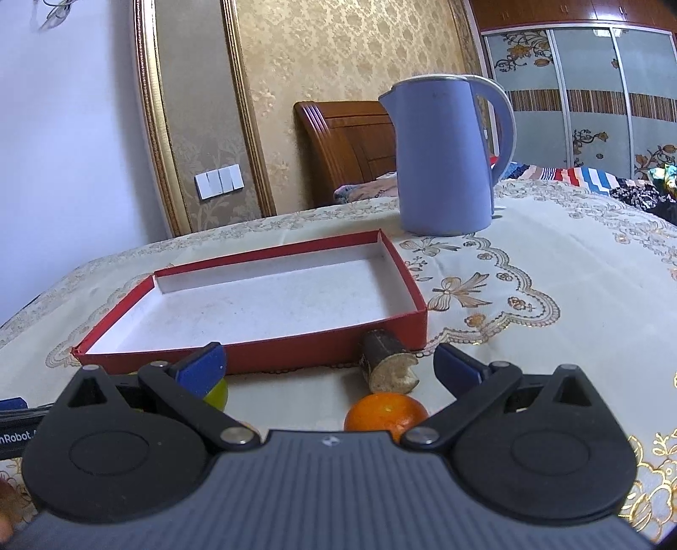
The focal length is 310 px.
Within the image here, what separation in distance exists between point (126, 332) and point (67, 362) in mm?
97

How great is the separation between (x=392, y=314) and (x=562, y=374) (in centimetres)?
20.5

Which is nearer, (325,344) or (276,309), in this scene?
(325,344)

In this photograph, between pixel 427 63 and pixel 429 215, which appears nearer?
pixel 429 215

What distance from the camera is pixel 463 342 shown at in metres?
0.219

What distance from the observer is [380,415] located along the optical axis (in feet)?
0.461

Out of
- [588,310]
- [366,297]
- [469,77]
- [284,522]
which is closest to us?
[284,522]

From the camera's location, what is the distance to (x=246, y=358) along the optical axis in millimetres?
218

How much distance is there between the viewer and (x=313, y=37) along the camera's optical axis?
1247 millimetres

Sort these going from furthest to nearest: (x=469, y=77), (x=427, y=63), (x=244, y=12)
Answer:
(x=427, y=63), (x=244, y=12), (x=469, y=77)

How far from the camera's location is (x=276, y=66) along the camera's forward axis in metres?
1.161

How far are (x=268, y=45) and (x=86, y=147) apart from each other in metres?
0.860

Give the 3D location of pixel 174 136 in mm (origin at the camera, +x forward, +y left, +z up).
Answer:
(918, 529, 448)

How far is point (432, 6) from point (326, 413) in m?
2.933

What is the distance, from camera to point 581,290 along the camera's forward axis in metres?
0.233

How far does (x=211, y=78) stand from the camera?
3.126 ft

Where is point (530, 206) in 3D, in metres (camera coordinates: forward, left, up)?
(0.489, -0.371, 0.113)

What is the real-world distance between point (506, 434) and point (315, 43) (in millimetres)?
1662

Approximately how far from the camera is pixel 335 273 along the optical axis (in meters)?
0.372

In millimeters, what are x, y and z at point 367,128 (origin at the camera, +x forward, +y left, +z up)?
(1448, -187, 688)

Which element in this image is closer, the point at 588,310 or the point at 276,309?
the point at 588,310

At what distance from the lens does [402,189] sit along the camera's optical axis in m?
0.468

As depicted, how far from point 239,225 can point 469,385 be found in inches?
27.18
